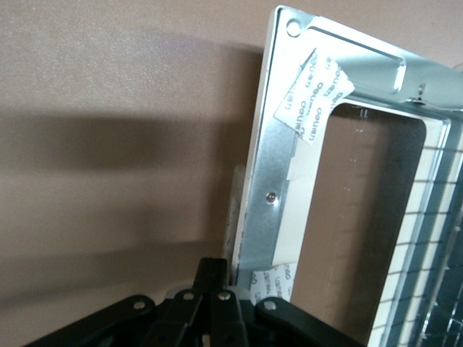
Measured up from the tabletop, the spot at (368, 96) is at 0.05 m.
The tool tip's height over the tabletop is 0.03 m.
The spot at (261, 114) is 0.06 m above the tabletop.
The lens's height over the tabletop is 0.16 m.
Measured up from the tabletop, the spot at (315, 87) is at 0.06 m.
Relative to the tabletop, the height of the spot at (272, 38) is 0.06 m.
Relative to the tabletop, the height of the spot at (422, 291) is 0.04 m.
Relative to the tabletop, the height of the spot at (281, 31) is 0.06 m.
